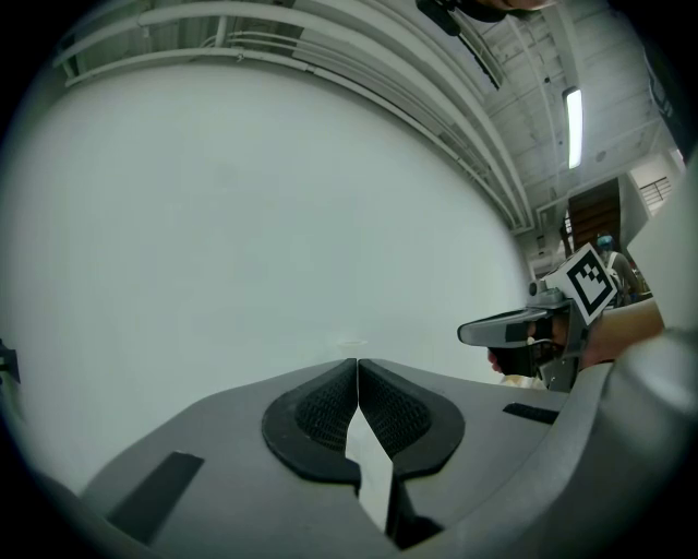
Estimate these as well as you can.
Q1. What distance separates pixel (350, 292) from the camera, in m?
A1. Approximately 0.399 metres

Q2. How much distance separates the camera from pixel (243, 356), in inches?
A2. Approximately 10.0 inches

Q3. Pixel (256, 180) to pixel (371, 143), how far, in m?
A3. Approximately 0.581 metres

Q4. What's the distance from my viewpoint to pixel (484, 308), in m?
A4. Approximately 0.823 metres

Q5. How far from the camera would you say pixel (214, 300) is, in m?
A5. Approximately 0.250 metres

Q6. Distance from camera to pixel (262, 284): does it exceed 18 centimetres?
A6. Yep

